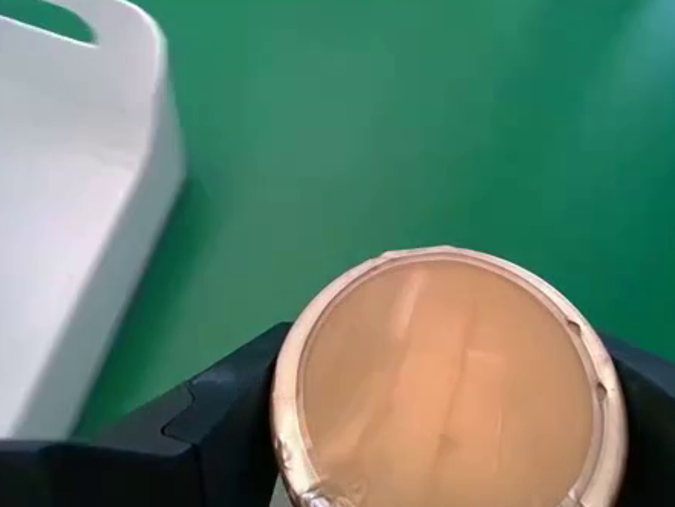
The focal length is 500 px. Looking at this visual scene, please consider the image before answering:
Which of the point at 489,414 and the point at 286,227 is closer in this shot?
the point at 489,414

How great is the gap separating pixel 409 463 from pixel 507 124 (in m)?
0.244

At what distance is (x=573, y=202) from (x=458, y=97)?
0.089 m

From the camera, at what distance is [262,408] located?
0.266ft

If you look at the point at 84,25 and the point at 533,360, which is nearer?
the point at 533,360

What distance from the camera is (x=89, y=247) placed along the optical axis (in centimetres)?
23.9

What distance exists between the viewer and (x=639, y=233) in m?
0.269

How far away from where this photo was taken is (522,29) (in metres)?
0.302

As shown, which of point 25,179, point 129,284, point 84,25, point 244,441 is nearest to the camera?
point 244,441

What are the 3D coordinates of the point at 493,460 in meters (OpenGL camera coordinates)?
(0.026, -0.034, -0.080)

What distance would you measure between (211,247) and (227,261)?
1.0 centimetres

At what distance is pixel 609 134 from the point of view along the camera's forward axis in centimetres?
28.7

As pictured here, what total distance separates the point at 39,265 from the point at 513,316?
8.76 inches

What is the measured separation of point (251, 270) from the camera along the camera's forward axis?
244 mm

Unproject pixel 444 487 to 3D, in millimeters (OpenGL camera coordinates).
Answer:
(18, -38, -79)

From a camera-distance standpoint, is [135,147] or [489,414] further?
[135,147]

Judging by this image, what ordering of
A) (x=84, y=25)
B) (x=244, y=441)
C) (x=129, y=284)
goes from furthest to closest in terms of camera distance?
(x=84, y=25) → (x=129, y=284) → (x=244, y=441)

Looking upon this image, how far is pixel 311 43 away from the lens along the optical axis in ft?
0.932

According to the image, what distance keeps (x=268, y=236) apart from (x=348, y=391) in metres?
0.171

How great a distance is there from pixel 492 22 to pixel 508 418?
0.286 metres

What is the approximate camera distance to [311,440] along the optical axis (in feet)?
0.254

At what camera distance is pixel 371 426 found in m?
0.084

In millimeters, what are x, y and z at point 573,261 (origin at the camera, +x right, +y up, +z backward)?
(128, -4, -261)
